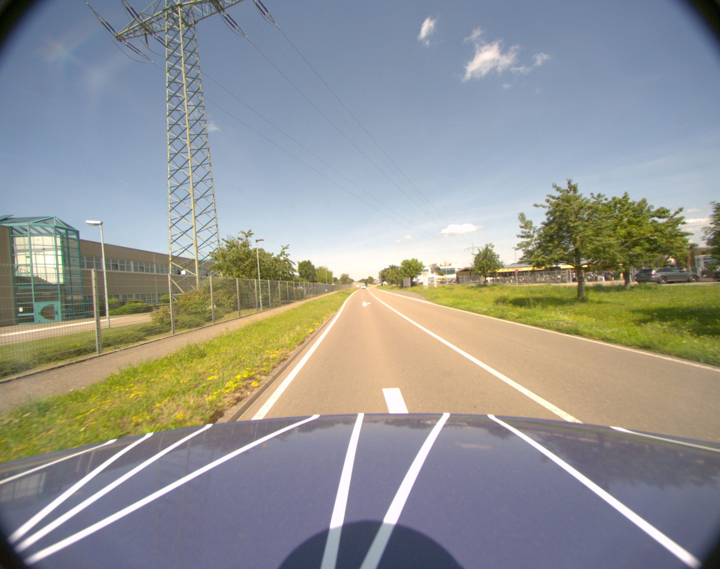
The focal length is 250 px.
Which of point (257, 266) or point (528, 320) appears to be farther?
point (257, 266)

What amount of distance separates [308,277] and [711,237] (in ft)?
246

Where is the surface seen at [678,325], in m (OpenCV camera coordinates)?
(9.46, 1.14, 7.54)

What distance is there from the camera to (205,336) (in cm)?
907

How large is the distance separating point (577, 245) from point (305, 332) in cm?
1149

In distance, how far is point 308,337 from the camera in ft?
25.4

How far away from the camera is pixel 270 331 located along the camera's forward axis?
30.5 feet

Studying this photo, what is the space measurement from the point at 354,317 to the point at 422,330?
4.78 metres

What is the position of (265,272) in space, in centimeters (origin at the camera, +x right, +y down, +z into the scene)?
(-793, -120, 2080)

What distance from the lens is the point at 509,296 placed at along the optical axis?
18217mm

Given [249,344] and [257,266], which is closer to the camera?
[249,344]

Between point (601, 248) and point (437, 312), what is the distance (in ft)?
24.3

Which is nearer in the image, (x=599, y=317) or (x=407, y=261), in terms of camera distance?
(x=599, y=317)

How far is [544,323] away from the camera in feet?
28.0

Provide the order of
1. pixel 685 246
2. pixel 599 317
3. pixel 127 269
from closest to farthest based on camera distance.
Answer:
pixel 599 317 < pixel 685 246 < pixel 127 269

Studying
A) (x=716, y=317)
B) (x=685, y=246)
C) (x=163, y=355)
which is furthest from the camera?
(x=685, y=246)

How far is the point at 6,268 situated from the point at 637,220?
175 ft

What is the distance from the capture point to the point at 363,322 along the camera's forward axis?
37.8ft

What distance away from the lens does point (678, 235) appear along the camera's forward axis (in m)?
14.4

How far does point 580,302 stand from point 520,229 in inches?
176

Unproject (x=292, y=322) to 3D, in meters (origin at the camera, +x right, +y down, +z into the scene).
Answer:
(-2.98, 1.54, 10.93)

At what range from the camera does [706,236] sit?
6.49m

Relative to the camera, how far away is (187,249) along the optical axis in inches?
885
